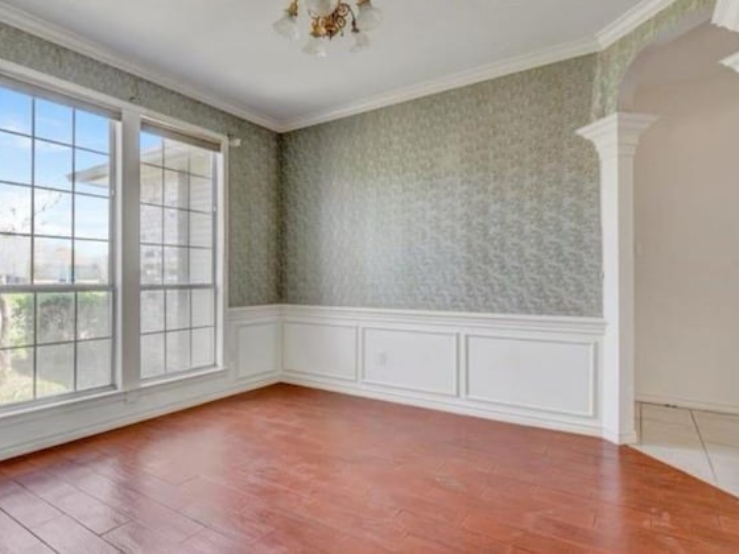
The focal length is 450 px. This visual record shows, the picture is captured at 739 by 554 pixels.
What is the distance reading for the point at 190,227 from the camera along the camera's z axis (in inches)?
157

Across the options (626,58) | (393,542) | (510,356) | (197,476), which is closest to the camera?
(393,542)

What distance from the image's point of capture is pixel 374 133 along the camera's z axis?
4.28m

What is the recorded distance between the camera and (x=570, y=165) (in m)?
3.37

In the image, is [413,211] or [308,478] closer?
[308,478]

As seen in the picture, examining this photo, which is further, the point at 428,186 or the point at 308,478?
the point at 428,186

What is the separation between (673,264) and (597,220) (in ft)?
4.24

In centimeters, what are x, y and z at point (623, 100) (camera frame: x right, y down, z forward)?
(172, -120, 311)

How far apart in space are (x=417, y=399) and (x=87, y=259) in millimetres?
2912

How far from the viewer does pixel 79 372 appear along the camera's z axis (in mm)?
3188

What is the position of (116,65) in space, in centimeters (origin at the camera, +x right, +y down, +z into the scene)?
(-191, -160, 330)

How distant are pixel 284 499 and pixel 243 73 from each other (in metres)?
3.18

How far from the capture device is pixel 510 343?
3.61 m

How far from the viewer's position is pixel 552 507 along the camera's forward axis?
7.50 feet

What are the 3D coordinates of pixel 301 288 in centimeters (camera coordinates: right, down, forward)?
(-73, 12, 473)

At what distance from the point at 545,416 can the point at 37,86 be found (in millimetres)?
4304

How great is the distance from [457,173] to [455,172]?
2 cm

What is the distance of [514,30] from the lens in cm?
308

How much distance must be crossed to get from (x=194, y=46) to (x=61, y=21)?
2.70 feet

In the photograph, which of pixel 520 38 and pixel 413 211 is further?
pixel 413 211

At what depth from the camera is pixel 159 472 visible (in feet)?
8.52

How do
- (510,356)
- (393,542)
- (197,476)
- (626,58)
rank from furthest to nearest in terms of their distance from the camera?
1. (510,356)
2. (626,58)
3. (197,476)
4. (393,542)

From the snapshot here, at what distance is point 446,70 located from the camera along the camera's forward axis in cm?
367
